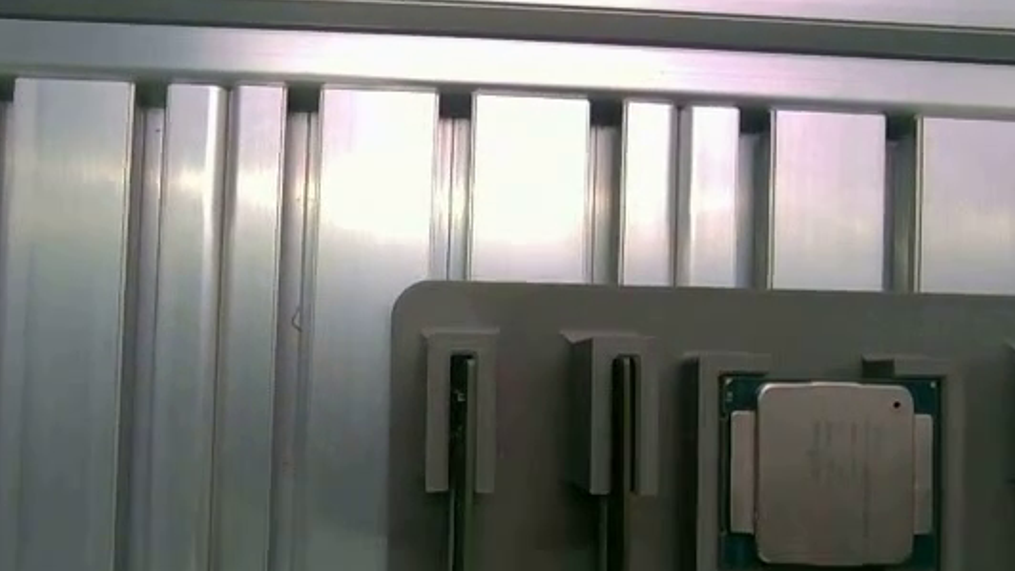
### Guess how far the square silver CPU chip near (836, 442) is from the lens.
~6.9 inches

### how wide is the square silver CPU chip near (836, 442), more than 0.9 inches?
Yes

